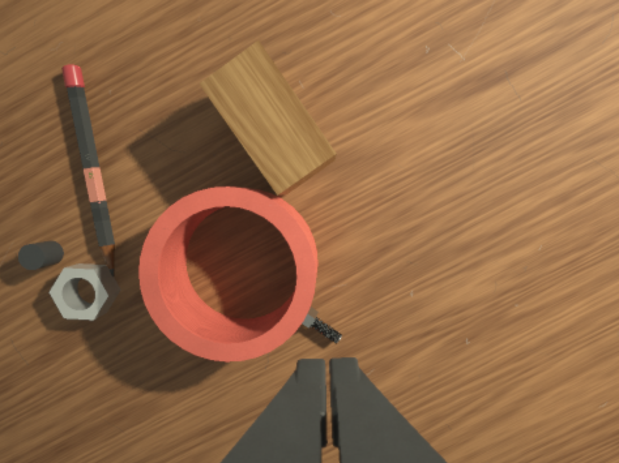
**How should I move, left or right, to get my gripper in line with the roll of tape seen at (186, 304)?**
Left.

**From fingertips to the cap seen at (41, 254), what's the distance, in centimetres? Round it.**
22cm.

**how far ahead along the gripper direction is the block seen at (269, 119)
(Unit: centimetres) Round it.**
11cm.

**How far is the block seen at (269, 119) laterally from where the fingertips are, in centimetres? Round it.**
Left by 3cm.

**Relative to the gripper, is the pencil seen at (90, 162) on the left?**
Yes.

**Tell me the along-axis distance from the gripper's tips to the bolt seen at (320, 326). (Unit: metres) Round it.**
0.15m.

